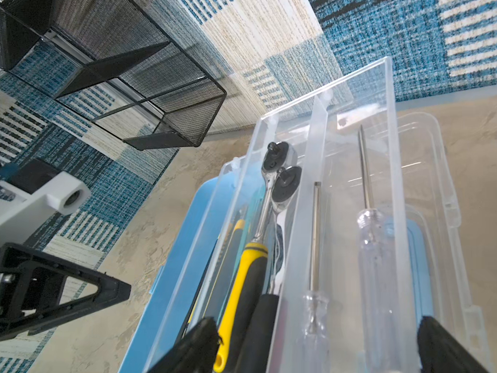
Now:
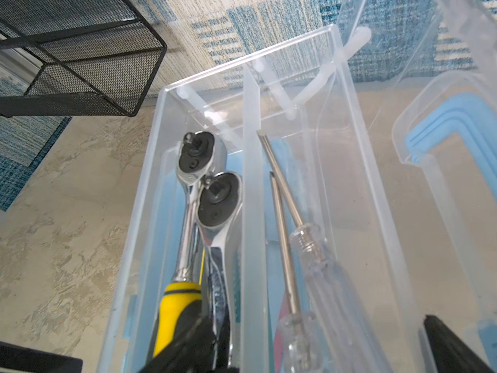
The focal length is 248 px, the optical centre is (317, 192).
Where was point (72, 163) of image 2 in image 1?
[172, 182]
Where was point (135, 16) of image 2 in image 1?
[204, 75]
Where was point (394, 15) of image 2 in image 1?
[396, 40]
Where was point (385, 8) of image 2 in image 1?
[386, 35]
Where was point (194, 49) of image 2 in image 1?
[248, 92]
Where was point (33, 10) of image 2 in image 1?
[158, 79]
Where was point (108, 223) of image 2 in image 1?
[180, 226]
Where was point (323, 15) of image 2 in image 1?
[334, 51]
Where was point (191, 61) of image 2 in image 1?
[247, 102]
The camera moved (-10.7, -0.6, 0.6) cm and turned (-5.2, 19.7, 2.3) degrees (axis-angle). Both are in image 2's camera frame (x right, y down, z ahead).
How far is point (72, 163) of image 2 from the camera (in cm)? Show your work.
Same point in image 1: (172, 182)
Lens distortion: small
Corrected for the turn = (172, 182) rotated by (5.2, -19.7, -2.3) degrees = (18, 162)
Shift in x = 18 - 72 = -54 px
Pixels from centre = 18 - 317 = -299 px
Depth = (focal length * move right - pixels from centre * move ahead) / shift = (248 * (-10.7) - (-299) * 0.6) / (-54) = (-2653.6 - (-179.4)) / (-54) = -2474.2 / (-54) = 45.8 cm
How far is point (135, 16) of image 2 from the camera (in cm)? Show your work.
Same point in image 1: (204, 75)
Lens distortion: small, but non-square pixels can throw off triangulation
Depth by eye ≈ 33.0 cm
